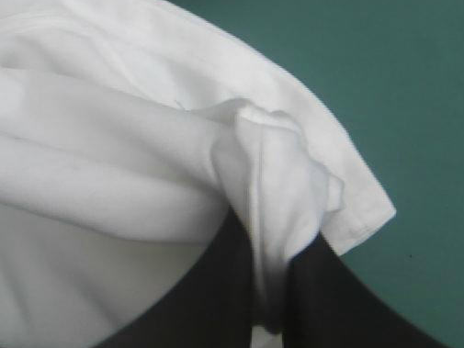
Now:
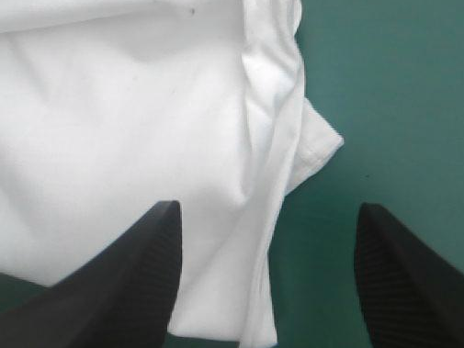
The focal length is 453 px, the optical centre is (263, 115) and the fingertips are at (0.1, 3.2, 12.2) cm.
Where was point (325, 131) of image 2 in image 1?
[381, 202]
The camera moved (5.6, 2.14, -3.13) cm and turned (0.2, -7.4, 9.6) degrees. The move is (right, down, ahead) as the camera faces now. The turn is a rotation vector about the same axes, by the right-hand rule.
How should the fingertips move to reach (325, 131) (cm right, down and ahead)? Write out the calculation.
Same point in image 1: (381, 202)
Lens distortion: small
Without the rotation = (381, 202) rotated by (-0.2, 7.4, -9.6) degrees = (460, 181)
Parallax in x = 460 - 325 = 135 px
Pixels from centre = 460 - 263 = 197 px
Depth = (focal length * move right - pixels from centre * move ahead) / parallax = (453 * 5.6 - 197 * (-3.13)) / 135 = (2536.8 - (-616.61)) / 135 = 3153.41 / 135 = 23.4 cm
Right of the camera = (x - centre x) * depth / focal length = (325 - 263) * 23.4 / 453 = 3.2 cm
Down from the camera = (y - centre y) * depth / focal length = (131 - 115) * 23.4 / 453 = 0.8 cm
Offset = (right, down, depth) - fingertips = (3.2, 0.8, 23.4) - (0.1, 3.2, 12.2) = (3.1, -2.4, 11.2) cm
Between the fingers? no
